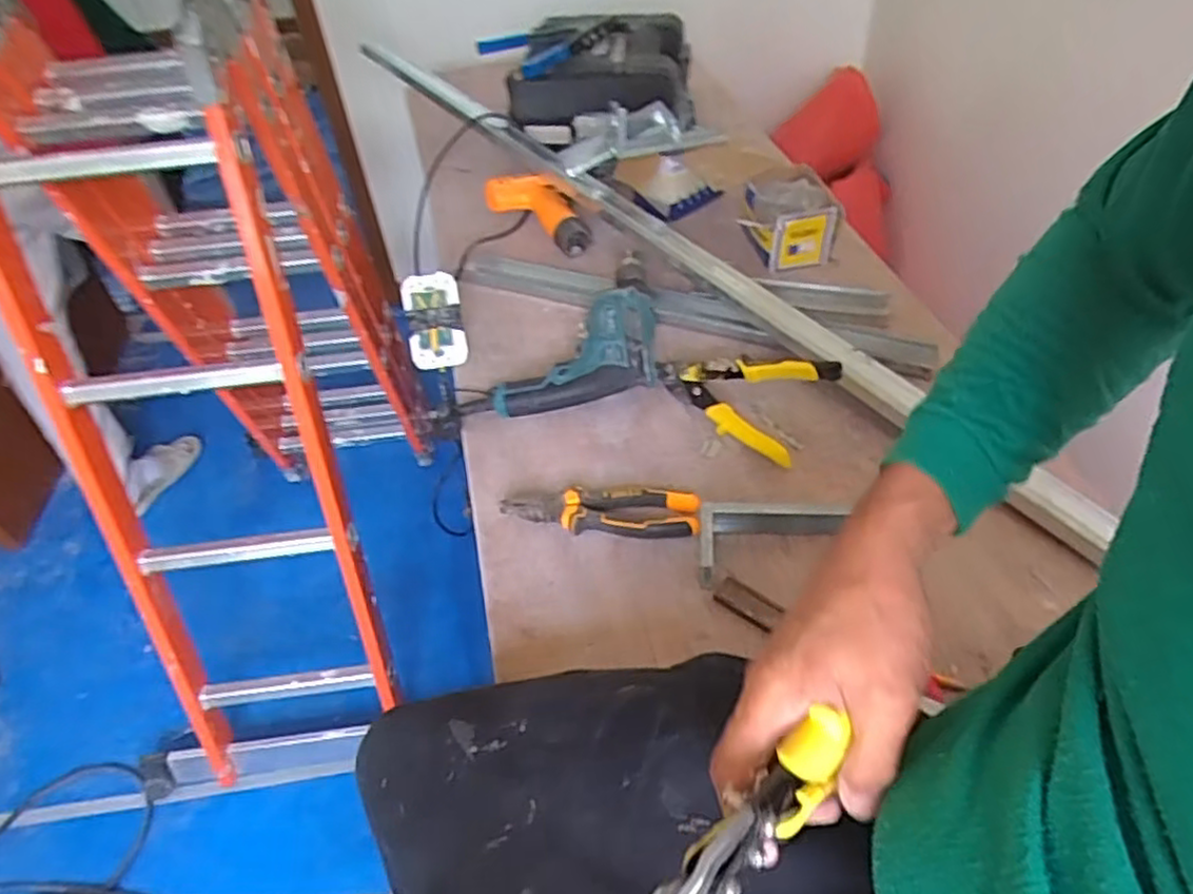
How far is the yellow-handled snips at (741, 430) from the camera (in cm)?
81.0
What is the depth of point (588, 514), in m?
0.72
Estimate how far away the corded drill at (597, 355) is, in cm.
88.8
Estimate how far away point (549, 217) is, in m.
1.05
